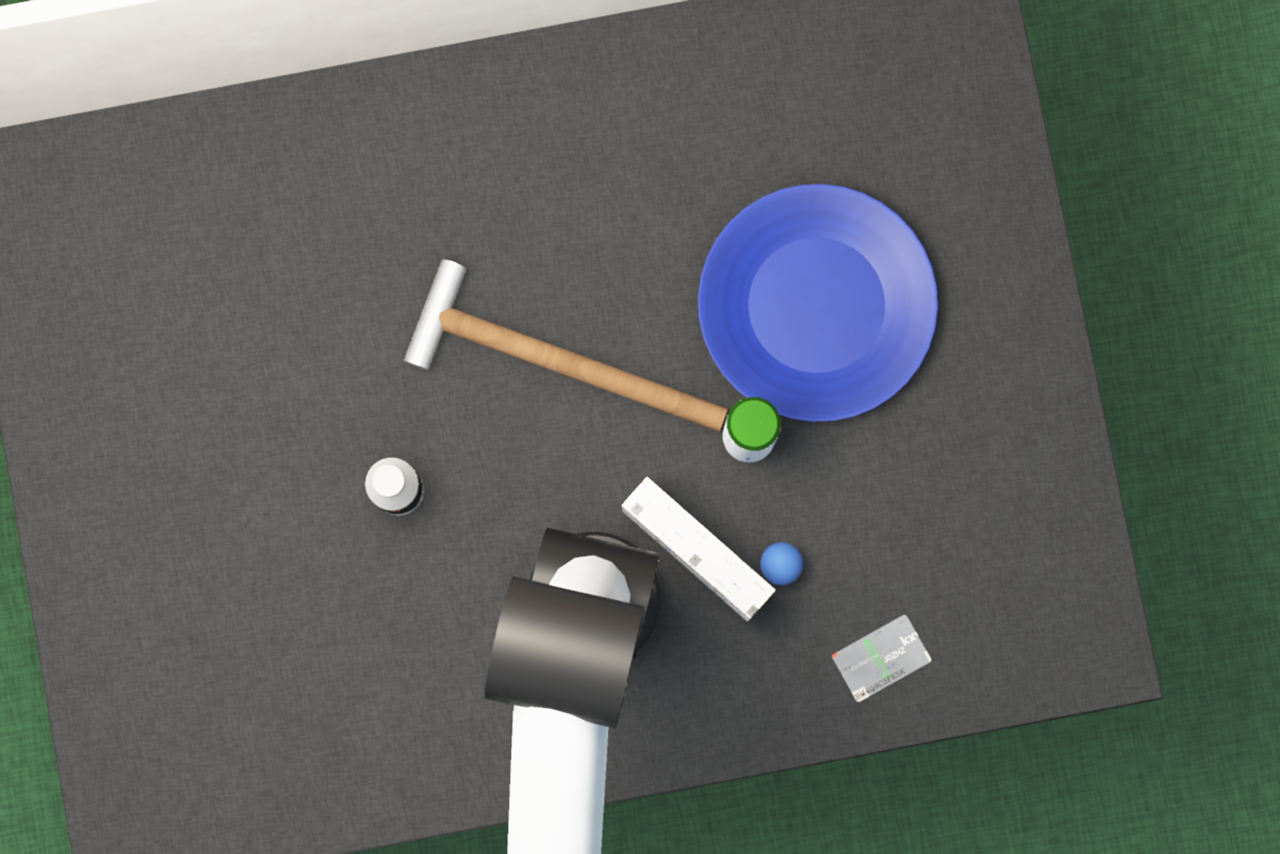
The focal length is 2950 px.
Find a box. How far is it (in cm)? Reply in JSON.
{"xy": [697, 549], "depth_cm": 289.1}
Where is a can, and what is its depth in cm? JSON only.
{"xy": [751, 429], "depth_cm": 285.4}
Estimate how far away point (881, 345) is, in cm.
299.0
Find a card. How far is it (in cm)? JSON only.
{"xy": [881, 658], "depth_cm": 296.5}
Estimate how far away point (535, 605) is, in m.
2.373
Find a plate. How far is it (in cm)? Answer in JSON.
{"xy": [818, 302], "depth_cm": 299.7}
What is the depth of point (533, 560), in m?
2.976
